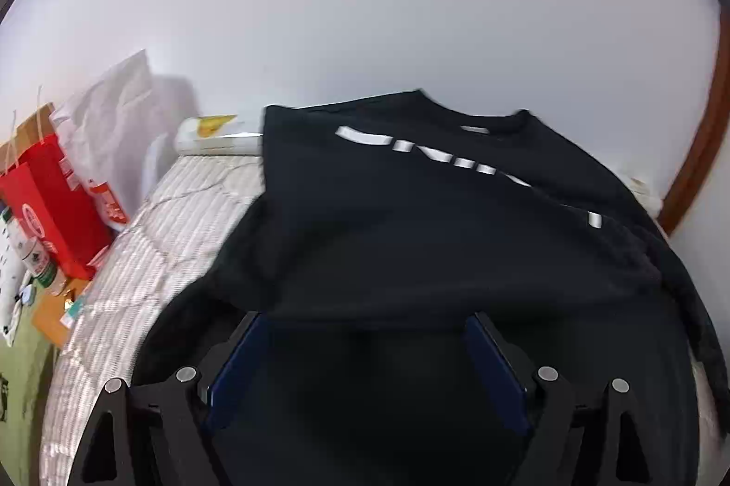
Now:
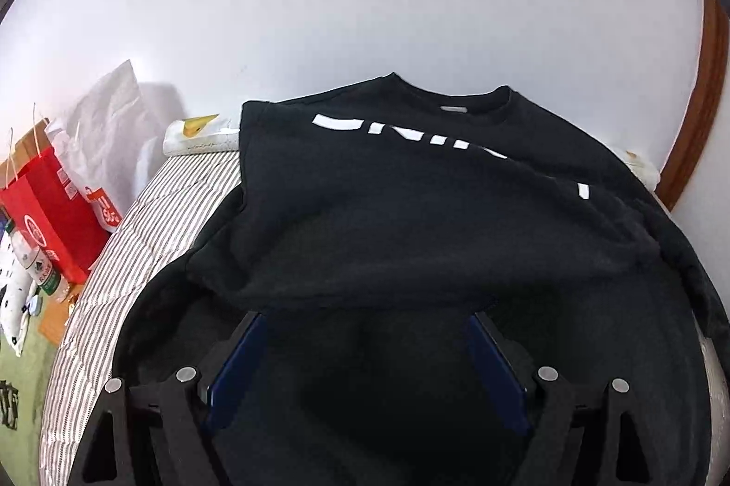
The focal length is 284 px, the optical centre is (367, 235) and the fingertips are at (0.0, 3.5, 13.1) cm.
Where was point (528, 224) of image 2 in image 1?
[543, 251]
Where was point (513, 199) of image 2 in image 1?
[530, 226]
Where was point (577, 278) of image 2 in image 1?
[582, 303]
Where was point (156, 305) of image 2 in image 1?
[178, 325]
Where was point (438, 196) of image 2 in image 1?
[460, 220]
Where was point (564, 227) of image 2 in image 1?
[574, 254]
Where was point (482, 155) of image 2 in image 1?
[502, 181]
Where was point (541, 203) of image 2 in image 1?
[555, 230]
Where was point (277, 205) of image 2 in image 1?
[301, 218]
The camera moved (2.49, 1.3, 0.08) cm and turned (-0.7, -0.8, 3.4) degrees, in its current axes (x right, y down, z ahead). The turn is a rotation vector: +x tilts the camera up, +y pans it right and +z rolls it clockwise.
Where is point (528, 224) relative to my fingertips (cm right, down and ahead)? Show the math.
Match in image 1: (543, 251)
Lens distortion: too large to triangulate
Depth by eye ≈ 23.7 cm
Right of the camera ≈ 15.2 cm
Down from the camera ≈ -1.0 cm
From the fingertips = (right, down, depth) - fingertips = (15.2, -1.0, 23.7) - (0.0, 3.5, 13.1) = (15.2, -4.5, 10.6) cm
Is that point where the fingertips would close? no
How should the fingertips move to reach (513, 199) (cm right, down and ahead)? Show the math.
Match in image 1: (530, 226)
Lens distortion: too large to triangulate
Depth by eye ≈ 25.6 cm
Right of the camera ≈ 14.6 cm
Down from the camera ≈ -3.6 cm
From the fingertips = (right, down, depth) - fingertips = (14.6, -3.6, 25.6) - (0.0, 3.5, 13.1) = (14.6, -7.1, 12.5) cm
Is that point where the fingertips would close? no
